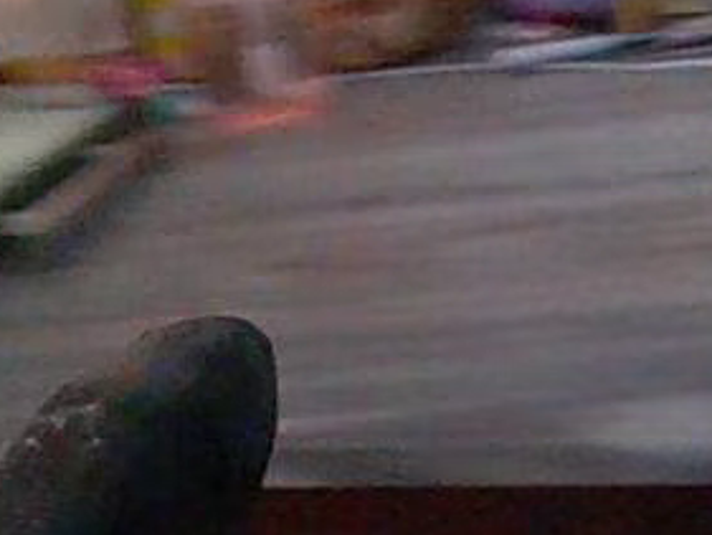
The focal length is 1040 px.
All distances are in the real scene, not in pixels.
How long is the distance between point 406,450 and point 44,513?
22.5 cm

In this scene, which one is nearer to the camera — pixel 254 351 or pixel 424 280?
pixel 254 351

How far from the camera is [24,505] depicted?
69 millimetres

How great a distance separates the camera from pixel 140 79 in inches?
23.50

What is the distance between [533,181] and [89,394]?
386mm

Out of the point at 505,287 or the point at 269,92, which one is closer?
the point at 505,287

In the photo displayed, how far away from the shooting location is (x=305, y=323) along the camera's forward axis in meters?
0.364

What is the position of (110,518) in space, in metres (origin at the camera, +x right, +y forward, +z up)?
(-0.016, 0.069, -0.016)

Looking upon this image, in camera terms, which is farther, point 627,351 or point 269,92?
point 269,92

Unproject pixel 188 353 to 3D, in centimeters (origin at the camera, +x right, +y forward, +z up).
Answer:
(-1.4, 9.0, -0.7)

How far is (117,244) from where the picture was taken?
17.94 inches

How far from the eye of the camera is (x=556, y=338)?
327 millimetres

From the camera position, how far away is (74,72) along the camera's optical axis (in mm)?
651

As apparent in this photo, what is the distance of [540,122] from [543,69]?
0.113 m

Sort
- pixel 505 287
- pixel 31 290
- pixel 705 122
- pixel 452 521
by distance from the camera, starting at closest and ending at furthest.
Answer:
pixel 452 521 → pixel 505 287 → pixel 31 290 → pixel 705 122

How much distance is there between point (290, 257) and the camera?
41.9 centimetres

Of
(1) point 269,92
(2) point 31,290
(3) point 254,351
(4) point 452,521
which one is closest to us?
(3) point 254,351

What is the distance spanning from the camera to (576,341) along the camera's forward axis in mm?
324

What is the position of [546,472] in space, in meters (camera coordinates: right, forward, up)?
(0.052, 0.280, -0.057)

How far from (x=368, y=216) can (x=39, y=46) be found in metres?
0.293

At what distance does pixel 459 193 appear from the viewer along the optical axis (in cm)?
45.2

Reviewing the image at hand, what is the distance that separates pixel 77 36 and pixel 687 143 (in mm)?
371

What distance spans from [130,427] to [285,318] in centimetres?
29.3
